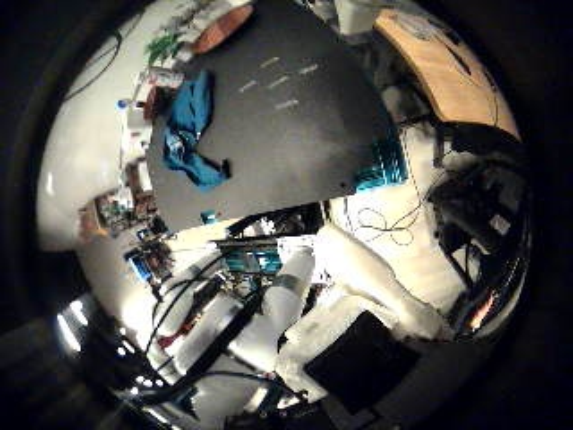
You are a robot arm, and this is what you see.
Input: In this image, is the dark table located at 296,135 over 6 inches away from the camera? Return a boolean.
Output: True
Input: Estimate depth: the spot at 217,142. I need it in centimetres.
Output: Somewhere near 33.0 centimetres.
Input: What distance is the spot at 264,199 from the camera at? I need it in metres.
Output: The camera is 0.328 metres from the spot at 264,199.
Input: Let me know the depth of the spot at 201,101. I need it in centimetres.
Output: The camera is 28.0 centimetres from the spot at 201,101.
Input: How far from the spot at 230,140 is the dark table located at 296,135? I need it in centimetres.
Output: Approximately 18.1 centimetres.
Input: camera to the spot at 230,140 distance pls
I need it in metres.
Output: It's 0.313 metres away.
